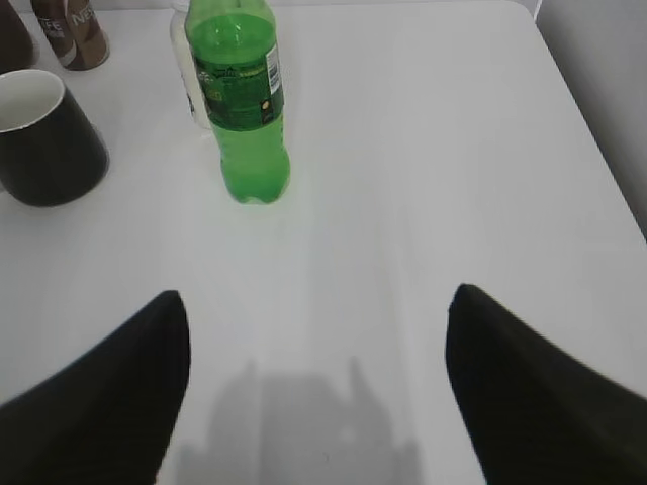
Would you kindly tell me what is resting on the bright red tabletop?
The tabletop is actually white, and it has a few bottles and a dark cup on it.
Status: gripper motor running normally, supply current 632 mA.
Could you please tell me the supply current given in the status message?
The supply current is 632 mA.
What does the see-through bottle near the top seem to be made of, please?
Clear plastic.
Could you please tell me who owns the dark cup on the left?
Can't tell from the photo.
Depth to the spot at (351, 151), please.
Approx. 45.2 cm.
